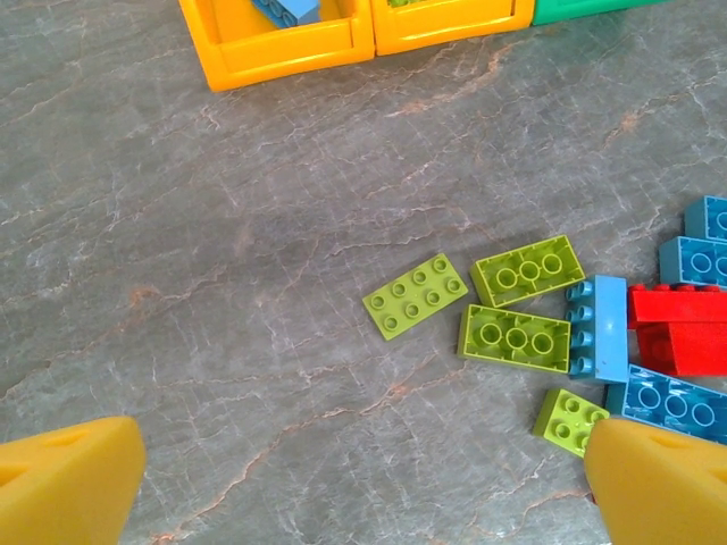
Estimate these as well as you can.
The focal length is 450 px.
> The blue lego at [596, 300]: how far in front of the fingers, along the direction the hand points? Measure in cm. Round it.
Looks like 17 centimetres.
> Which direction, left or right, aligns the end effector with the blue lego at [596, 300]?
The blue lego at [596, 300]? right.
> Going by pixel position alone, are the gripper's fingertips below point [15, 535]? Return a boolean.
False.
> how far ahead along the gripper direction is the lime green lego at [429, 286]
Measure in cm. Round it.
Approximately 19 centimetres.
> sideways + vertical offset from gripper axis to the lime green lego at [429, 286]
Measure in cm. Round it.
It's 4 centimetres to the right and 6 centimetres down.
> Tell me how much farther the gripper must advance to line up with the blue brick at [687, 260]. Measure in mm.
Approx. 198 millimetres.
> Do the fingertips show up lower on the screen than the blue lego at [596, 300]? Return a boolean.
True.
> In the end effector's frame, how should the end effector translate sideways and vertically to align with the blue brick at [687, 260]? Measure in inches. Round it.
The alignment correction needed for the blue brick at [687, 260] in the gripper's frame is 8 inches to the right and 2 inches down.
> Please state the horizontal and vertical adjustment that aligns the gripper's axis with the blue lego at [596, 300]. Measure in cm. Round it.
To line the gripper up with the blue lego at [596, 300] in its own frame, it should move 14 centimetres to the right and 6 centimetres down.
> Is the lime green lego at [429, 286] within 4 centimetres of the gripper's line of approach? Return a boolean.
False
